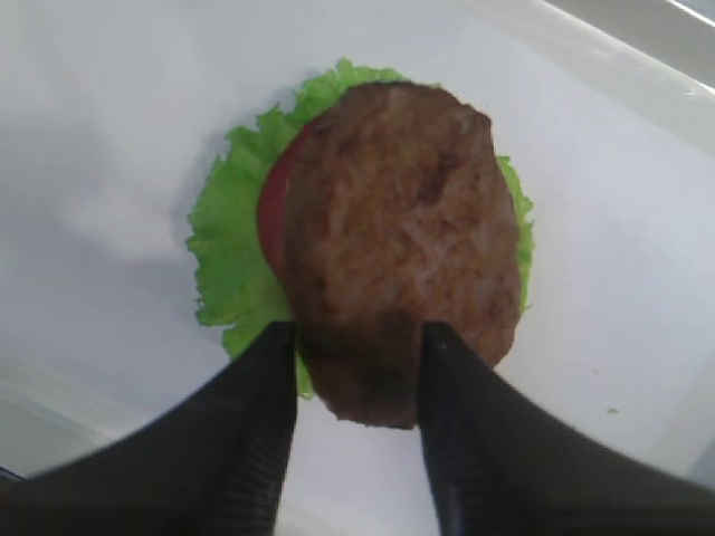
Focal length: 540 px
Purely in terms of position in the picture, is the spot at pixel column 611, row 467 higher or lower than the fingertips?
The spot at pixel column 611, row 467 is lower in the picture.
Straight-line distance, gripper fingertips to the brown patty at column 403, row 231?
My estimate: 31 millimeters.
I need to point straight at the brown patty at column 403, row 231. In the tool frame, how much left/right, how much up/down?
Go 10 millimeters to the right and 28 millimeters up.
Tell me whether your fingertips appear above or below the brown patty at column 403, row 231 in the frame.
The fingertips appear below the brown patty at column 403, row 231 in the frame.
